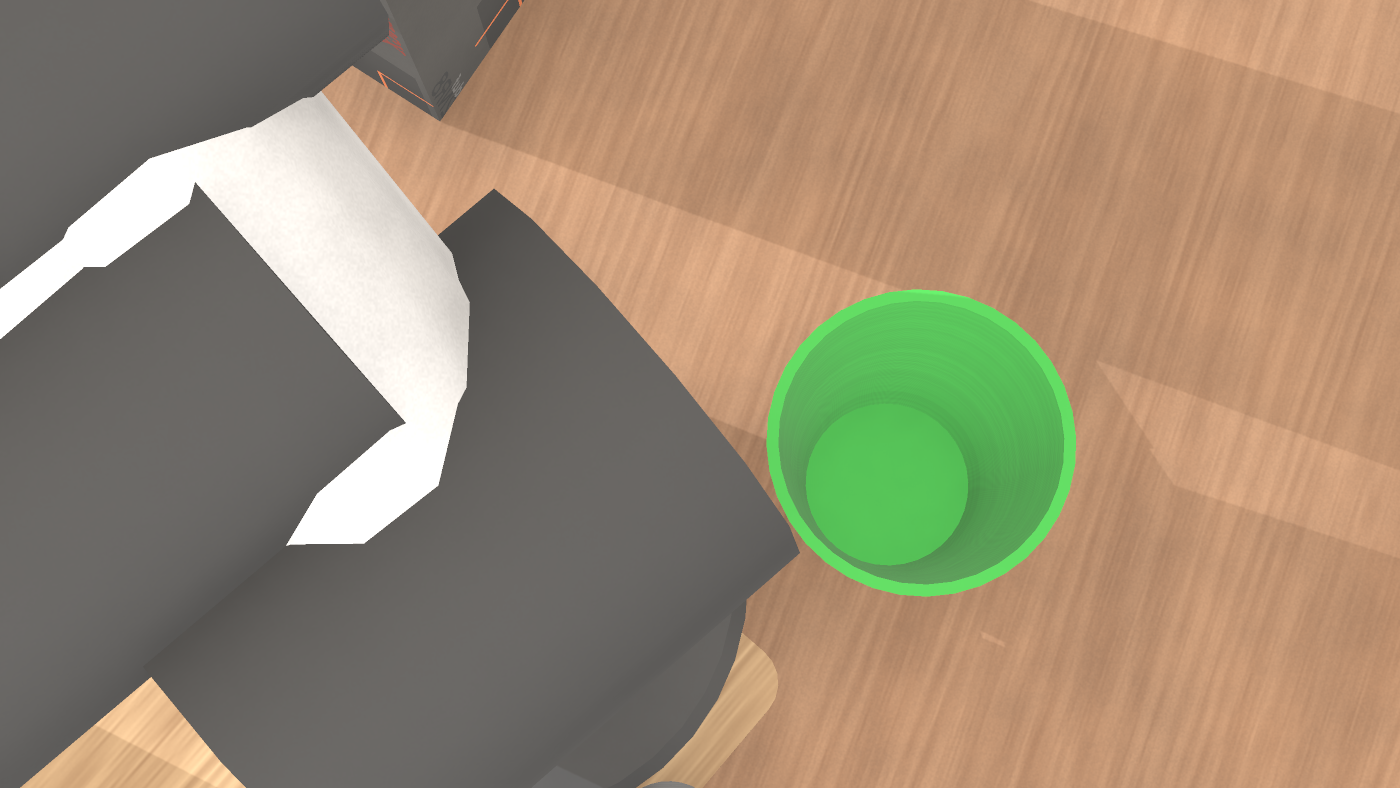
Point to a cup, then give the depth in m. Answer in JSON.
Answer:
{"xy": [921, 442], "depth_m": 0.602}

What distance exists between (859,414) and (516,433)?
226 millimetres

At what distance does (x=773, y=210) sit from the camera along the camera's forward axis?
0.618m

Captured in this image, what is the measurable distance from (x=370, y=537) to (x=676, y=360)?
0.231 m

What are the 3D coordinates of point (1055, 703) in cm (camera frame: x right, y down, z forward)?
(10.5, 9.1, 59.4)

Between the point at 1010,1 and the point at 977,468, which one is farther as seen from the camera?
the point at 1010,1

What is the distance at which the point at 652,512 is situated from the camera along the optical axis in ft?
1.309

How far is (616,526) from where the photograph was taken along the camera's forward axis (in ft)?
1.304

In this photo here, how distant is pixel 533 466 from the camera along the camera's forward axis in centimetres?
39.2

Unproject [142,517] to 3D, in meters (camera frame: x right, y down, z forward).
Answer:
(-0.100, 0.022, 0.360)

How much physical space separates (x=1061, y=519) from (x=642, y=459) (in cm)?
24.0

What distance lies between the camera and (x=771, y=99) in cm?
62.3

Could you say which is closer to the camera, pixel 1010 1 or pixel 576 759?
pixel 576 759

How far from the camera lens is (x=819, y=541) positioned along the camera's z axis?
0.502 m

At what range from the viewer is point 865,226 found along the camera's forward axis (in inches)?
24.28

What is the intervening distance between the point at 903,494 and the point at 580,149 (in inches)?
5.71

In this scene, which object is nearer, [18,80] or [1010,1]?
[18,80]

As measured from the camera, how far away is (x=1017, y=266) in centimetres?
61.5
